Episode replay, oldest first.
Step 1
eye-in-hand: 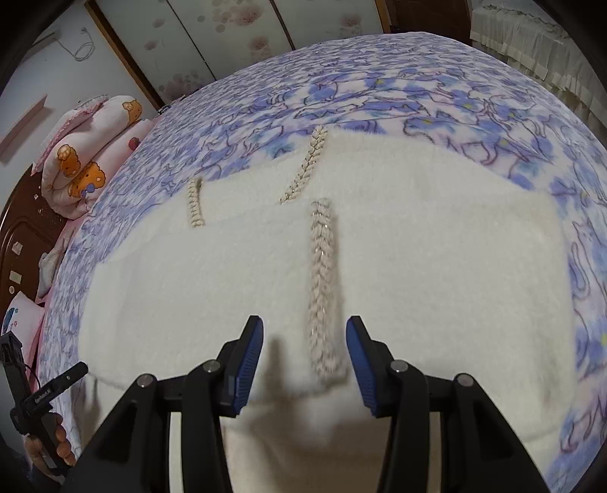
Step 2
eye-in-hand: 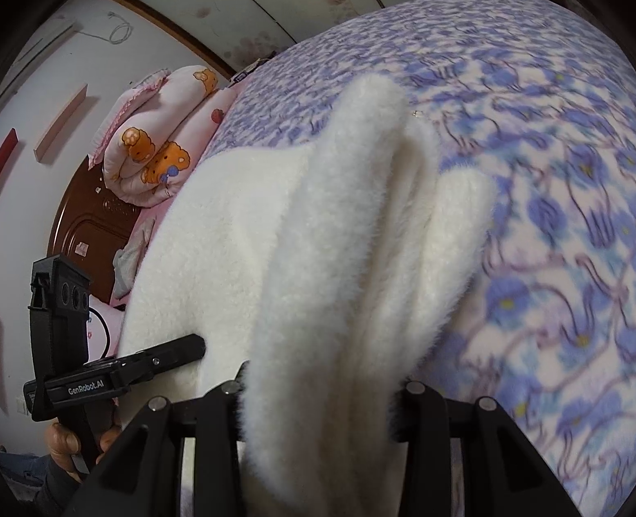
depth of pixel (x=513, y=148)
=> Looks like 0.180m.
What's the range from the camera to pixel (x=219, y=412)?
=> Around 0.066m.
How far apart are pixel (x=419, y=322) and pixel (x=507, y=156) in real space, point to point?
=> Somewhere around 0.213m.
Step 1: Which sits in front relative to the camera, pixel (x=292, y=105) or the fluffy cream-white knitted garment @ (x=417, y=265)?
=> Going with the fluffy cream-white knitted garment @ (x=417, y=265).
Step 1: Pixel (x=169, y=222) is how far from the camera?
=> It's 0.262m away.
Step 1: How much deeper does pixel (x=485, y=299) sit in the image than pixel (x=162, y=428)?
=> Close to 0.061m.
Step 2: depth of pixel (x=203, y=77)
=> Close to 0.832m.
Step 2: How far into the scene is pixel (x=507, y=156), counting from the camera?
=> Somewhere near 0.183m.
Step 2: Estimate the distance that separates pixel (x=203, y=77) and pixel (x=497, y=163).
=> ~1.198m
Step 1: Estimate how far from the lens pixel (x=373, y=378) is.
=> I'd say 0.072m.
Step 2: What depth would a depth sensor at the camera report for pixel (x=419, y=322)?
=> Roughly 0.100m.
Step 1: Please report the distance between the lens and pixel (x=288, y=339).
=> About 0.146m.
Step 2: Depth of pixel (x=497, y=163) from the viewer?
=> Its depth is about 0.188m.
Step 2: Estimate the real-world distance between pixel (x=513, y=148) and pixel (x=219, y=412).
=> The distance is about 0.305m.
